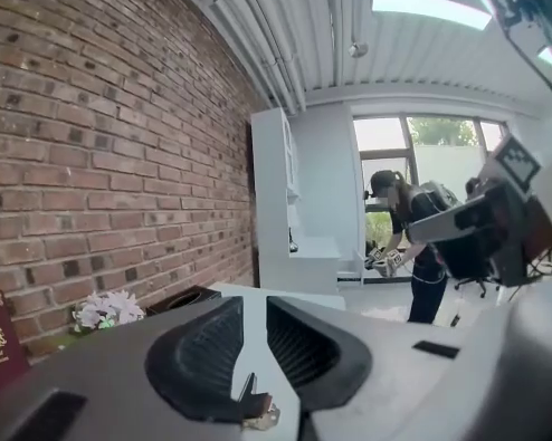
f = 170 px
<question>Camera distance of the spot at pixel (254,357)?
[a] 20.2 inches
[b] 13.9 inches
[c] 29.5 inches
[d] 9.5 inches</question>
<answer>[b]</answer>
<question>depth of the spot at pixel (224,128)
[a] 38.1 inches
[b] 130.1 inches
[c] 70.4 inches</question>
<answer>[a]</answer>
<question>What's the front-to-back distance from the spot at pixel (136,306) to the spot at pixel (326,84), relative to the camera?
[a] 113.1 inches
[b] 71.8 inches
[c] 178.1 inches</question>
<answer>[b]</answer>
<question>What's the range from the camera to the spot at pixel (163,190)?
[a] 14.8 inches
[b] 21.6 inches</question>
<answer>[b]</answer>
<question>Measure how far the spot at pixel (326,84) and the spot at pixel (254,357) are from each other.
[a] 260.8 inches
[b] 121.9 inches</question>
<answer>[b]</answer>
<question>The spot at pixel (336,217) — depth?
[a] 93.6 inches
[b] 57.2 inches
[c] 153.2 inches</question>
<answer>[a]</answer>
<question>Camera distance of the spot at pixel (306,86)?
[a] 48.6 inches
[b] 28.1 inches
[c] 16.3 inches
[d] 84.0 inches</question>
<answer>[d]</answer>
